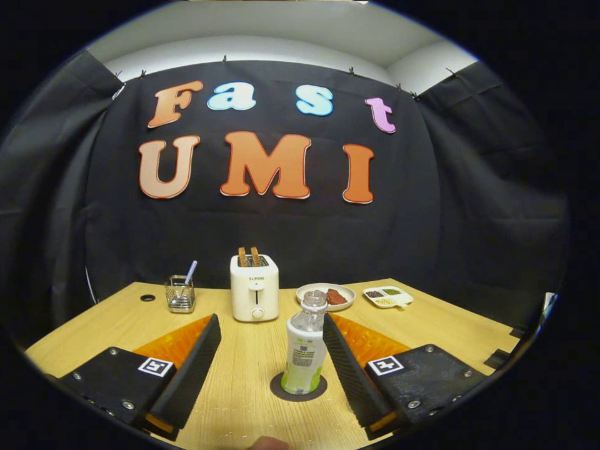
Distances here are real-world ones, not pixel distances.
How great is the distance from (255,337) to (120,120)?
46.37 inches

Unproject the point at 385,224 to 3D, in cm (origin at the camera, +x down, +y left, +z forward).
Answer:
(-0.5, -40.4, 91.0)

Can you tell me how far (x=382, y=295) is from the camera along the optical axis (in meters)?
0.55

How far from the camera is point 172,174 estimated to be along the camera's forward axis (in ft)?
2.17

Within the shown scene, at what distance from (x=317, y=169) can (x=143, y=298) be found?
816mm

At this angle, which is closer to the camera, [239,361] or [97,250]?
[239,361]

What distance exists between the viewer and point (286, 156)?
77.3cm

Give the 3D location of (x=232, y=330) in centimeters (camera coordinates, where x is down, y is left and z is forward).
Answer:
(25.2, 13.2, 35.3)

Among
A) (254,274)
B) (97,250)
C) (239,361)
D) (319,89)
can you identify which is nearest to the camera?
(239,361)

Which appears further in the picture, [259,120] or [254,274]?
[259,120]

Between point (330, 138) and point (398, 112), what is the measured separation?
63.9cm

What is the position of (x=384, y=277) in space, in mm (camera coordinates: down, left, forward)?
(286, -416, 910)

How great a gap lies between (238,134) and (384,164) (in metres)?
0.69

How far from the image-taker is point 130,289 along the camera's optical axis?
18.10 inches

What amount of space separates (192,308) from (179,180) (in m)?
0.54

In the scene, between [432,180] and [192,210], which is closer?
[192,210]

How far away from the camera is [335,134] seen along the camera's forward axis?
84.2cm

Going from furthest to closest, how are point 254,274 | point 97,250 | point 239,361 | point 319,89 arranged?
point 319,89
point 97,250
point 254,274
point 239,361

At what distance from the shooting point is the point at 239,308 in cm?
39.8

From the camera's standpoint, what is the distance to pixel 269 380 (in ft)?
0.71

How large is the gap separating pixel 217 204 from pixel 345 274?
2.039ft

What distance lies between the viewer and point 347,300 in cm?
54.1

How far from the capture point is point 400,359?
0.07 meters
